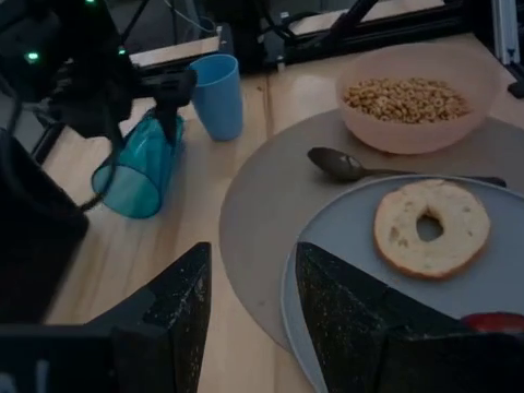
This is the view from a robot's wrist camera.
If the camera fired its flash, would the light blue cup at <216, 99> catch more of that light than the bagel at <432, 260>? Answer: No
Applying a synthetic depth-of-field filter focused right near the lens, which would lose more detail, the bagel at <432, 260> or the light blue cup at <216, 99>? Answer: The light blue cup
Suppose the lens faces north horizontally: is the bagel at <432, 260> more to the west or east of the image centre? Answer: East
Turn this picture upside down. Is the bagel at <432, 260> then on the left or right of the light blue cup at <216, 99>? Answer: Left
